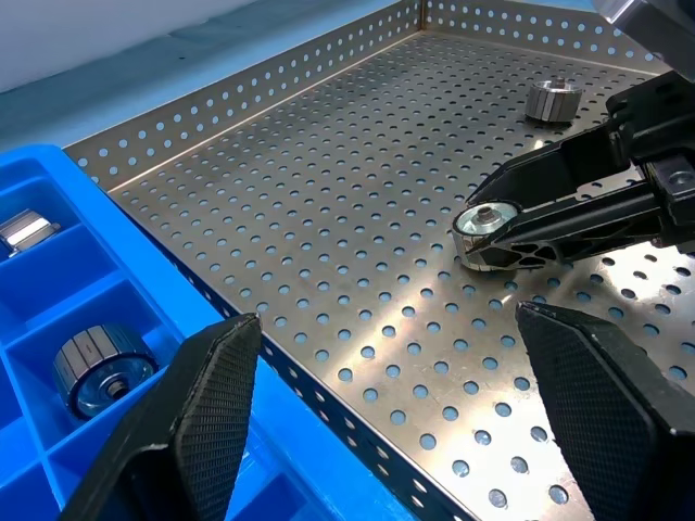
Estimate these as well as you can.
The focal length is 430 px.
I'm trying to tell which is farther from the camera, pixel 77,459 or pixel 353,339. Pixel 353,339
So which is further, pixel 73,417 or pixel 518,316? Pixel 73,417
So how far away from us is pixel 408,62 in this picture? Around 43.2 cm
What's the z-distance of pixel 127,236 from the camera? Around 18.0 cm
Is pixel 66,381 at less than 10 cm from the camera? Nope
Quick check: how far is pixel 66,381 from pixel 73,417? Around 1.7 cm
